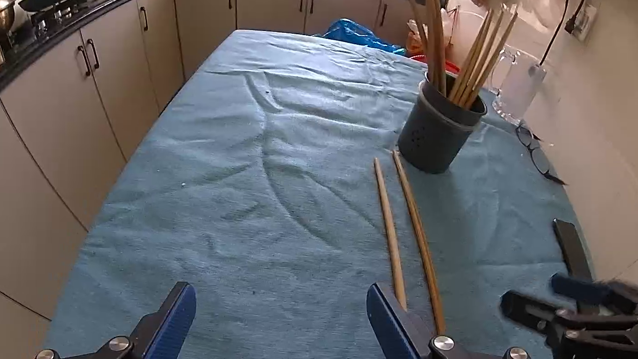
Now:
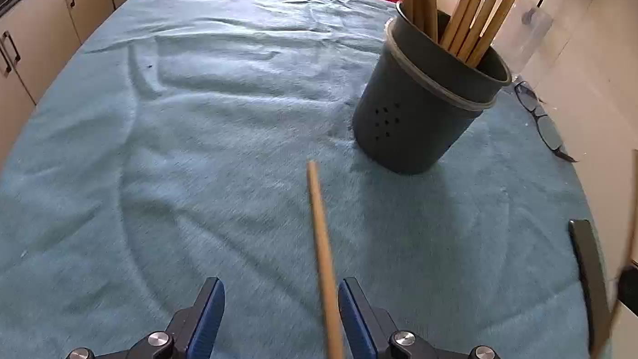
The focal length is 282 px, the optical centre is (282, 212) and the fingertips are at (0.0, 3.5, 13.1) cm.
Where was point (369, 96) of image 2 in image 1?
[407, 127]
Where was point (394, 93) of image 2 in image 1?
[422, 123]
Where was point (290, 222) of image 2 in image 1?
[365, 187]
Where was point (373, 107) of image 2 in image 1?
[410, 132]
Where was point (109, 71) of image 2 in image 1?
[233, 89]
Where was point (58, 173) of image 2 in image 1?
[209, 143]
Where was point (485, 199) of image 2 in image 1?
[481, 194]
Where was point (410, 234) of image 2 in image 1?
[431, 204]
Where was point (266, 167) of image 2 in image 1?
[351, 159]
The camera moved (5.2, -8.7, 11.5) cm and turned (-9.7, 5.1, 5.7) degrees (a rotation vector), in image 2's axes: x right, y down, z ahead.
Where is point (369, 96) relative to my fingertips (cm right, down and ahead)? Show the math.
Same point in image 1: (407, 127)
Lens distortion: too large to triangulate
Depth ≈ 16.9 cm
Right of the camera ≈ 5.8 cm
Down from the camera ≈ -7.7 cm
Offset = (right, down, depth) - fingertips = (5.8, -7.7, 16.9) - (0.0, 3.5, 13.1) = (5.8, -11.2, 3.8) cm
If I closed now, would that point be between the fingertips? no
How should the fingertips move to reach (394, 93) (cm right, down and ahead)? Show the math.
Same point in image 1: (422, 123)
Lens distortion: too large to triangulate
Depth ≈ 14.4 cm
Right of the camera ≈ 6.5 cm
Down from the camera ≈ -6.9 cm
Offset = (right, down, depth) - fingertips = (6.5, -6.9, 14.4) - (0.0, 3.5, 13.1) = (6.5, -10.4, 1.3) cm
If I closed now, would that point be between the fingertips? no
